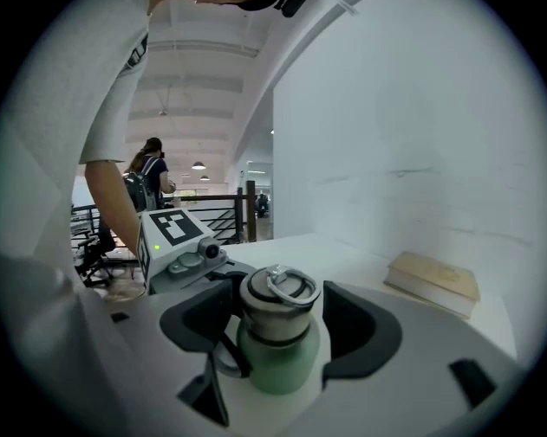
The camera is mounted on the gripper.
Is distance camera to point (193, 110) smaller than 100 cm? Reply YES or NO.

NO

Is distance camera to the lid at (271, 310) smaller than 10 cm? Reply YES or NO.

YES

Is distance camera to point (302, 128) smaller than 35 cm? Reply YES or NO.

NO

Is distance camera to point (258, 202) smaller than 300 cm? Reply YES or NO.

NO

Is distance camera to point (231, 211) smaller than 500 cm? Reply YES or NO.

YES

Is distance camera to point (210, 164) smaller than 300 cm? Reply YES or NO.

NO

